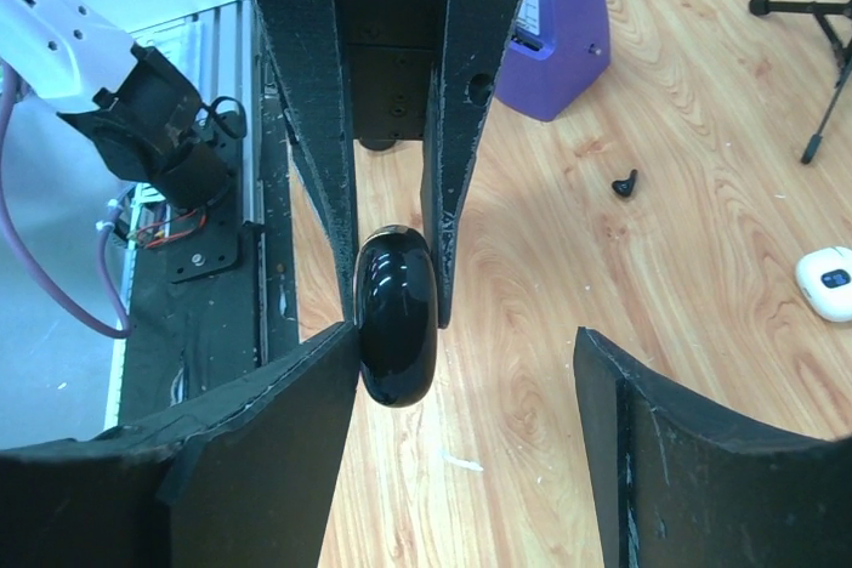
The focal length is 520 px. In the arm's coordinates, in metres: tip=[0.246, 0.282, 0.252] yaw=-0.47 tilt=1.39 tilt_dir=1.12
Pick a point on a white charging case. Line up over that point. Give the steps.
White charging case: at (836, 279)
Spot straight below the gripper: (522, 468)
Gap right in the picture: about 0.223 m
Gap up in the picture: about 0.113 m
Picture right, in the arm's axes = (cos(yaw), sin(yaw)) = (cos(-0.47), sin(-0.47)) = (0.892, -0.453)
Picture up, in the arm's axes = (-sin(yaw), cos(yaw)) = (0.453, 0.892)
Move = gap right * picture right + gap up * picture up = 0.223 * (0.892, -0.453) + 0.113 * (0.453, 0.892) = (0.250, 0.000) m
Target = tip + move = (0.246, 0.282) + (0.250, 0.000) = (0.496, 0.282) m
Length of the move = sqrt(0.250^2 + 0.000^2) = 0.250 m
Lined up before the move (within 0.02 m)? 0.250 >= 0.02, so no
